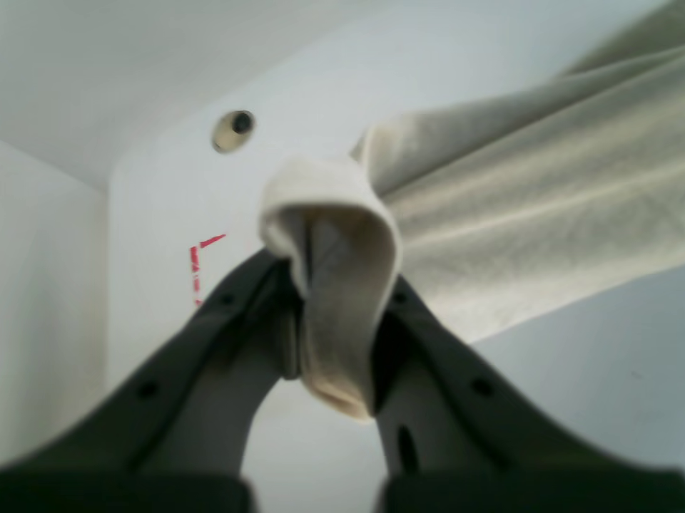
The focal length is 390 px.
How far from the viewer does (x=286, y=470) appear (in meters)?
0.334

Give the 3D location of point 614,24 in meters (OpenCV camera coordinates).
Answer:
(0.233, -0.199, 0.345)

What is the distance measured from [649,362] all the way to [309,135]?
14.71 inches

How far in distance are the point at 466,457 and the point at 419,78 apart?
0.422 m

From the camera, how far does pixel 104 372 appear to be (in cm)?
52.5

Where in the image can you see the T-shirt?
(569, 192)

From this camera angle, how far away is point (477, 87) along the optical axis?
383 mm

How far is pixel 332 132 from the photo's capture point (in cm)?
43.9

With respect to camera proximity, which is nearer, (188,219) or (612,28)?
(612,28)

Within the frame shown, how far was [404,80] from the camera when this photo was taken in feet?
1.379

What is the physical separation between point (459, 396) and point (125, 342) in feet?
1.728

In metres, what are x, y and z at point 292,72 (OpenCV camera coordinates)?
(-0.065, -0.238, 0.499)

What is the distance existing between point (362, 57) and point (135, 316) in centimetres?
42.9

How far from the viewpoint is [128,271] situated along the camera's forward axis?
523 millimetres

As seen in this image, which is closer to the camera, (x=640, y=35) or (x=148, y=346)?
(x=640, y=35)

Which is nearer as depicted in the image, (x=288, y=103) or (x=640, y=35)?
(x=640, y=35)

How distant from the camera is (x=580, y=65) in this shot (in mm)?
342

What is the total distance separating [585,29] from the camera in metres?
0.355
